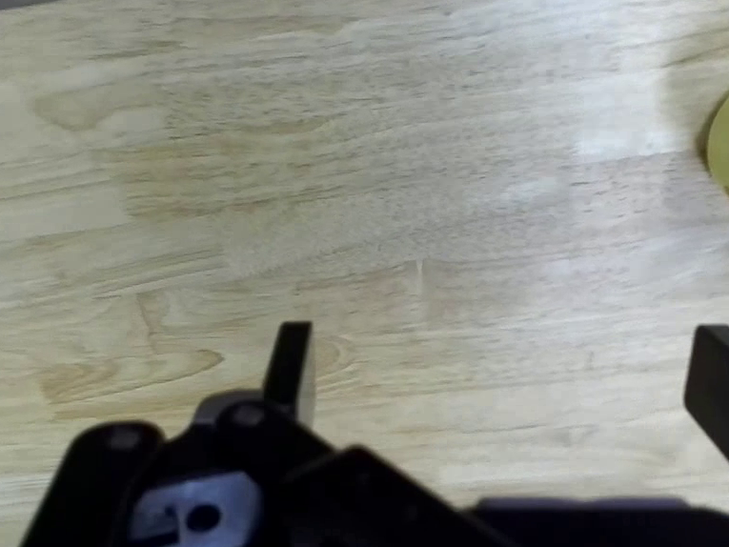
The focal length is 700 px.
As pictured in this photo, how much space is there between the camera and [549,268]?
453 mm

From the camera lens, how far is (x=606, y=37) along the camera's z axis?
1.254 feet

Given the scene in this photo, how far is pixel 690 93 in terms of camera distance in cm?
39.4

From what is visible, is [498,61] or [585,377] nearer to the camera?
[498,61]

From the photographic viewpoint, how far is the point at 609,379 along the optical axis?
0.493 metres

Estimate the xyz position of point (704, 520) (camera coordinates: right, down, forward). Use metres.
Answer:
(0.046, 0.033, 0.094)

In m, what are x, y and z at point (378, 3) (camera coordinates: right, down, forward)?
(0.008, -0.149, 0.382)

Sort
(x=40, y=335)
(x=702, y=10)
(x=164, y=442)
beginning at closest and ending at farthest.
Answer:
1. (x=164, y=442)
2. (x=702, y=10)
3. (x=40, y=335)

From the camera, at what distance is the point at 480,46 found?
15.32 inches

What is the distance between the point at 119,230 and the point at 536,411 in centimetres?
31.8

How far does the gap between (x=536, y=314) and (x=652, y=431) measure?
136 mm

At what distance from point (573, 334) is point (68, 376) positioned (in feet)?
1.207

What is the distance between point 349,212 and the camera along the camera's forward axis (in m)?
0.443

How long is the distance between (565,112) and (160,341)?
12.40 inches

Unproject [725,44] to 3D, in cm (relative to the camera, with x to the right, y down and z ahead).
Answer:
(19.8, -12.6, 38.0)

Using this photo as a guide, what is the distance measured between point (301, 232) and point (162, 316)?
4.82 inches

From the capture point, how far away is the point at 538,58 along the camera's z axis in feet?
1.281

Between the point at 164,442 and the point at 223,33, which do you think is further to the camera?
the point at 223,33

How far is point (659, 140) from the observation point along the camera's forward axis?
408 millimetres

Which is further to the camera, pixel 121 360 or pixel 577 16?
pixel 121 360

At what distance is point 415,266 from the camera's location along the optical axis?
45.9cm

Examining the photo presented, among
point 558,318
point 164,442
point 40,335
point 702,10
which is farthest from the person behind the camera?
point 40,335

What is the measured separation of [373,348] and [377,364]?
1.4 cm
